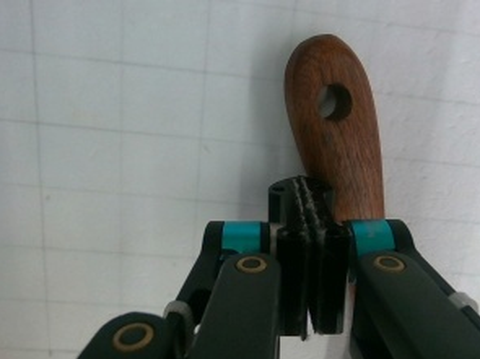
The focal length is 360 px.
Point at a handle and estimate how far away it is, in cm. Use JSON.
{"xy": [327, 98], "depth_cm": 9.0}
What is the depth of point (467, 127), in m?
0.113
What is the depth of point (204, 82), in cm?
10.4
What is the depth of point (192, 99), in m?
0.105
